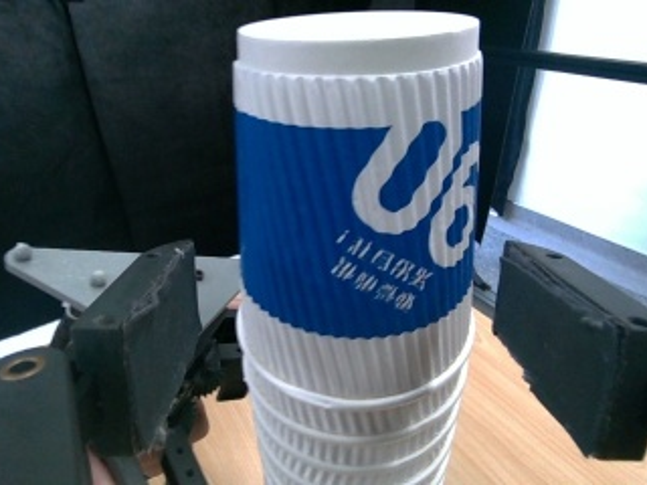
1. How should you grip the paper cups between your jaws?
Gently, so they aren't crushed.
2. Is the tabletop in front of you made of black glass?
No, it's light wood-look.
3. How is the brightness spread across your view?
The right side is bright and washed out, while the left background is very dark.
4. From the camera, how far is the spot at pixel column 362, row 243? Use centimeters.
9.9
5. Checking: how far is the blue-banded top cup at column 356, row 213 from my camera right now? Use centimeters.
9.6
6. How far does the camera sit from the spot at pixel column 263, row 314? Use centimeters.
11.7
